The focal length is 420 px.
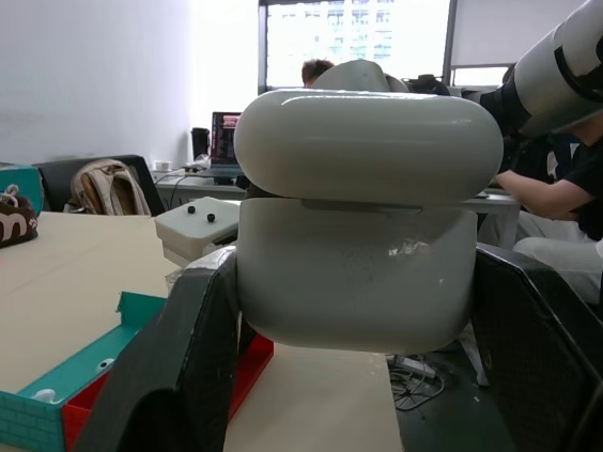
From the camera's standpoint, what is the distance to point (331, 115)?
0.245ft

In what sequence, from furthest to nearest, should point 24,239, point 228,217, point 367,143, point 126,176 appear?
point 126,176
point 24,239
point 228,217
point 367,143

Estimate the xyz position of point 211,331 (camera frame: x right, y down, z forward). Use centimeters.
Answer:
(-1.5, 1.8, 7.1)

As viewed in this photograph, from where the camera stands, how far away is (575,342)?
59mm

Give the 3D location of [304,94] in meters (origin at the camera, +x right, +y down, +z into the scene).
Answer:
(0.000, -0.024, 0.078)

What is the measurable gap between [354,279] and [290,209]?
0.063ft

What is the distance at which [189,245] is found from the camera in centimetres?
25.4

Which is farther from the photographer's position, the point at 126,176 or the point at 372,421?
the point at 126,176

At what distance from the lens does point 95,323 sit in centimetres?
39.5

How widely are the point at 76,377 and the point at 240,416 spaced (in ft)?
0.42

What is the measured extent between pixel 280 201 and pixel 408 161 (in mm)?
27

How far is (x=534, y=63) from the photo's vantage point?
1.003 ft

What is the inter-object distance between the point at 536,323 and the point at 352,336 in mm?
34

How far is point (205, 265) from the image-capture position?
0.286 feet

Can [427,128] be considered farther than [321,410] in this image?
No

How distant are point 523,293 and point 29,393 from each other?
12.90 inches

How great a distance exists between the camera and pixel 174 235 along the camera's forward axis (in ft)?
0.86

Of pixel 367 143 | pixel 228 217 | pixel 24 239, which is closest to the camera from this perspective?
pixel 367 143

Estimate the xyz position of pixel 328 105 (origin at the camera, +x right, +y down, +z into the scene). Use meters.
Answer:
(0.005, -0.022, 0.075)

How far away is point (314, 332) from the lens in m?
0.09

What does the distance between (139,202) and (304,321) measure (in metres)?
1.23

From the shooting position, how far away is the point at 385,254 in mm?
85

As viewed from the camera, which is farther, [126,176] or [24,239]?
[126,176]
